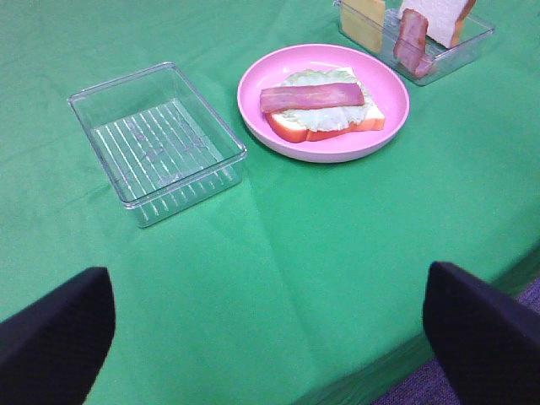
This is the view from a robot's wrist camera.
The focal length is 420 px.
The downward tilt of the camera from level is 53 degrees.
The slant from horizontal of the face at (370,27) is 83 degrees.
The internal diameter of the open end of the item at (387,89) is 19.5 cm.
